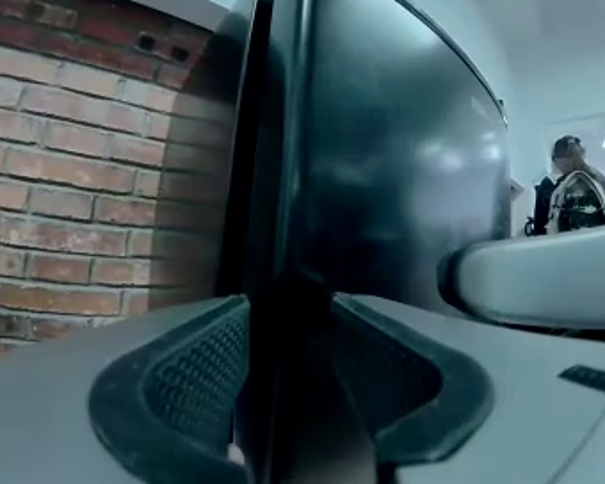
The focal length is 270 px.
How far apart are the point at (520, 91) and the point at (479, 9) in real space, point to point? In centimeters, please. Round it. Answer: 127 centimeters
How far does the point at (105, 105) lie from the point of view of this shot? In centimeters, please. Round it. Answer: 39 centimeters
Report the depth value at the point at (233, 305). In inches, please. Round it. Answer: 4 inches
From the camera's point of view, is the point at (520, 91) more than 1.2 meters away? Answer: Yes
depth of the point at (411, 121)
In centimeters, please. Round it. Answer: 13 centimeters
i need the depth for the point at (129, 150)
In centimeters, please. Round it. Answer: 44 centimeters
